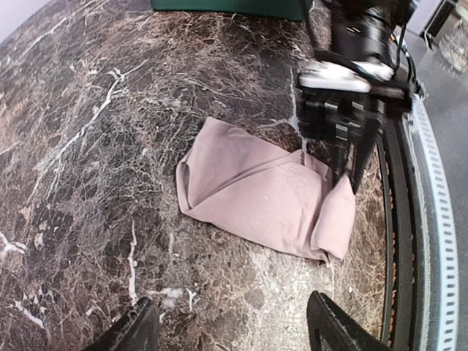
How much further along its pointing direction must the tool tip go to reach the level of the pink cloth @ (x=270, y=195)? Report lengths in m. Answer: about 0.13 metres
Hey, is the hand aimed at the pink cloth to within about 0.01 metres? Answer: no
